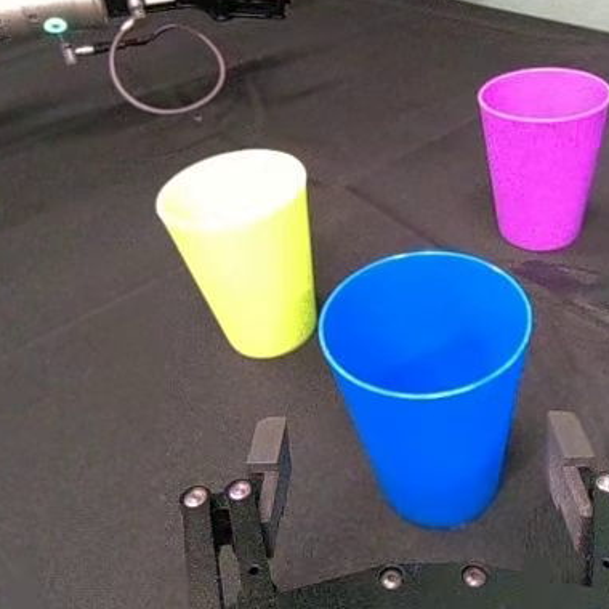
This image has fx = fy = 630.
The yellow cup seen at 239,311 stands eight centimetres high.
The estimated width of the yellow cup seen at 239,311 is six centimetres.
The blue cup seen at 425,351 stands eight centimetres high.
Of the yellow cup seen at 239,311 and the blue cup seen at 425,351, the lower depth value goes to the blue cup.
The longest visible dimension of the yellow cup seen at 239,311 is ten centimetres.
